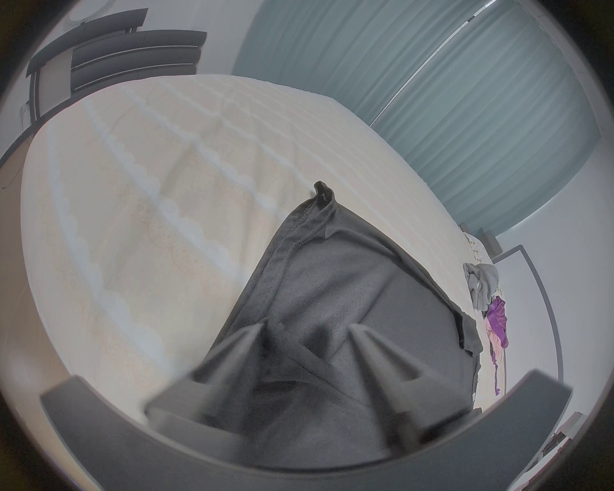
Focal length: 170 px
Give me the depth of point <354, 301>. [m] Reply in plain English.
It's 0.156m away.
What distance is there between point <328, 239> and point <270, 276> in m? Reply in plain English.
Approximately 0.078m.
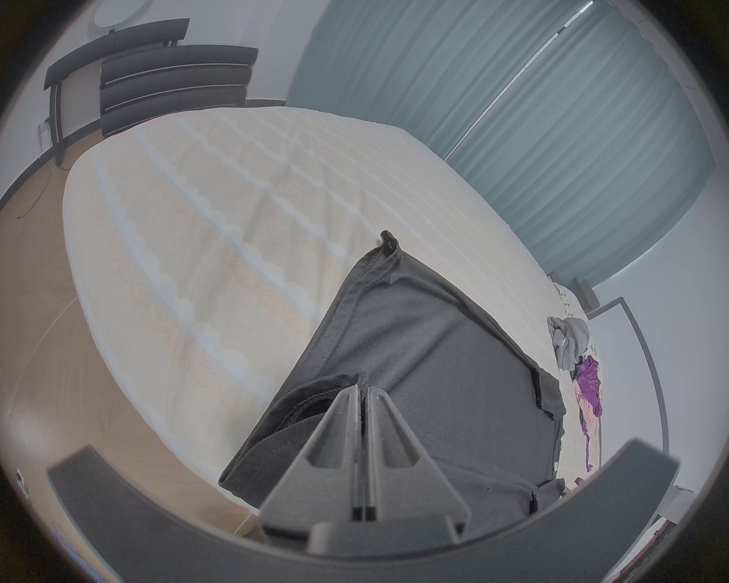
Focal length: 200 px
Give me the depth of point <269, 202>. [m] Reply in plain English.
It's 0.204m away.
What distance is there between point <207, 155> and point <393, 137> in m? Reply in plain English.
Approximately 0.793m.
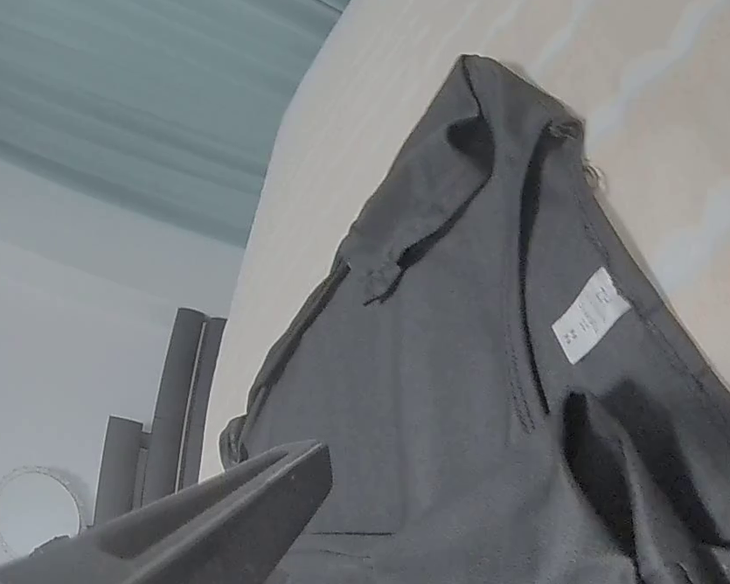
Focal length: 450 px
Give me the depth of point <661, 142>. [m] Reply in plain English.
It's 0.134m away.
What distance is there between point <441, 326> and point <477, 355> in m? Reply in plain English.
Approximately 0.038m.
